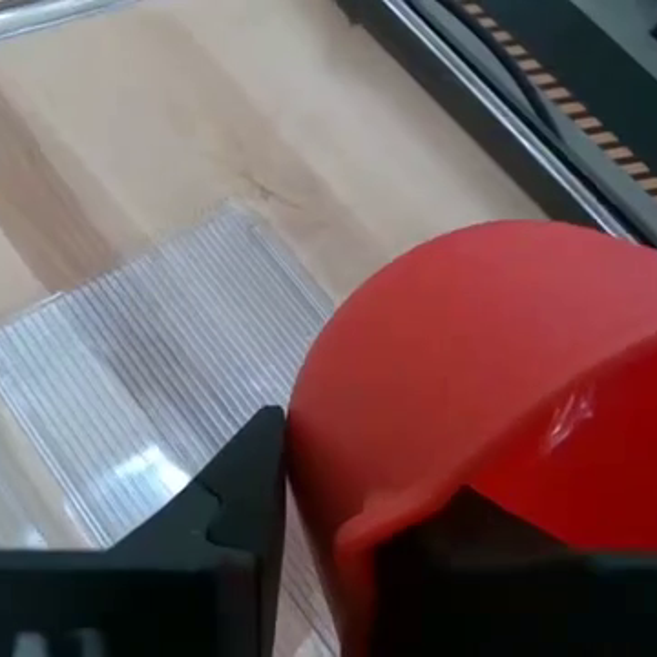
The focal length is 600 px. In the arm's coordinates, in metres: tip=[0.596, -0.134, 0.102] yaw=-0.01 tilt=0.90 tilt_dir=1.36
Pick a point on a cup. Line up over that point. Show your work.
Cup: pixel (521, 382)
Going straight down, the gripper lands at: (311, 431)
Error right in the picture: about 0.013 m
Error up in the picture: about -0.007 m, ignoring height (the point only appears above the landing spot because of the viewpoint)
Picture right, in the arm's axes = (cos(yaw), sin(yaw)) = (cos(-0.01), sin(-0.01)) = (1.000, -0.010)
Picture up, in the arm's axes = (-sin(yaw), cos(yaw)) = (0.010, 1.000)
Move = error right * picture right + error up * picture up = 0.013 * (1.000, -0.010) + (-0.007) * (0.010, 1.000) = (0.013, -0.007) m
Goal = tip + move = (0.596, -0.134) + (0.013, -0.007) = (0.609, -0.141) m
Length of the move = sqrt(0.013^2 + (-0.007)^2) = 0.015 m
Lined up before moving (within 0.02 m)? 0.015 < 0.02, so yes
